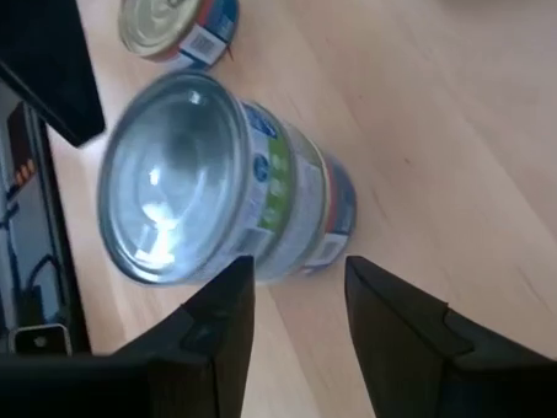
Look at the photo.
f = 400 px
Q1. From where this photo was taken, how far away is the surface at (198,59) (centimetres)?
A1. About 28.5 centimetres

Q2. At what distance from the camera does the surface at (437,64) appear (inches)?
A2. About 8.2 inches

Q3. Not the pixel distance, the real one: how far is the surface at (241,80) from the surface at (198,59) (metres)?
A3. About 0.036 metres

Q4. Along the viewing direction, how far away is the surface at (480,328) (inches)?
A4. About 2.6 inches

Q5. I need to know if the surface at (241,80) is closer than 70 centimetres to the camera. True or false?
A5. True

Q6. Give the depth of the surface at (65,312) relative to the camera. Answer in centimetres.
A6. About 34.5 centimetres

